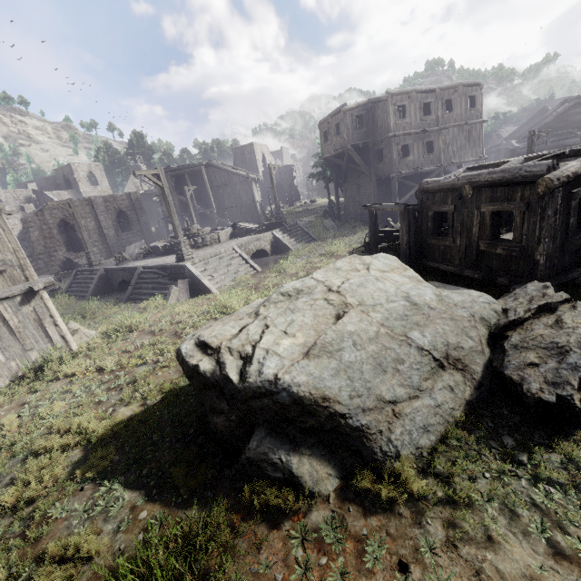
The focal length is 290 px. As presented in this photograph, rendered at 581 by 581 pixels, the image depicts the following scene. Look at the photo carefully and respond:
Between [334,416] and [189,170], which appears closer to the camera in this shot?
[334,416]

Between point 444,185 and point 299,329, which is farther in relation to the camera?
point 444,185

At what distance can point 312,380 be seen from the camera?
4.28 metres

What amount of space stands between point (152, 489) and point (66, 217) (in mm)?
37935

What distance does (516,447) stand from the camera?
4.11 m

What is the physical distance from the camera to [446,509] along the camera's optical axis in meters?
3.55

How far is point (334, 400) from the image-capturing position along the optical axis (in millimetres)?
4223

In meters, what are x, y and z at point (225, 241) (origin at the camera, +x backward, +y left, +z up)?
(-21.02, 4.70, 3.58)

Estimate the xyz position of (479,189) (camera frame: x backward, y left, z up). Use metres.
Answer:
(-8.91, -5.80, 3.10)

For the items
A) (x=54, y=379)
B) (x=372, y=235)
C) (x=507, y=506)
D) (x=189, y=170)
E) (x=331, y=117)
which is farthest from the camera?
(x=189, y=170)

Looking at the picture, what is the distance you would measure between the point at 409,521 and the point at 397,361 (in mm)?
2164

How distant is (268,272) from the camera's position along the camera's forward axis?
16.5 m

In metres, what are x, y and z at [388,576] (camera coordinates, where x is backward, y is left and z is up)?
(-3.12, -1.06, -3.07)

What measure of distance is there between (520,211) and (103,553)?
438 inches

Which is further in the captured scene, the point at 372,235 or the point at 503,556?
the point at 372,235

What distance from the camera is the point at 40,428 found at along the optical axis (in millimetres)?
6551

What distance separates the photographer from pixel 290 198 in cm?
5097

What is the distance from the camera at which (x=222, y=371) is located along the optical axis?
470cm

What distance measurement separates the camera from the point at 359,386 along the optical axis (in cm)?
450

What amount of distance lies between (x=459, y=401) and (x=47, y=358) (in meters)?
12.2

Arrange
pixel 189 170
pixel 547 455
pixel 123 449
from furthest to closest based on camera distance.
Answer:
1. pixel 189 170
2. pixel 123 449
3. pixel 547 455

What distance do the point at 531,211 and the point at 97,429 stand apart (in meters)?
11.6

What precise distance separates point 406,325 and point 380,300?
2.45 feet
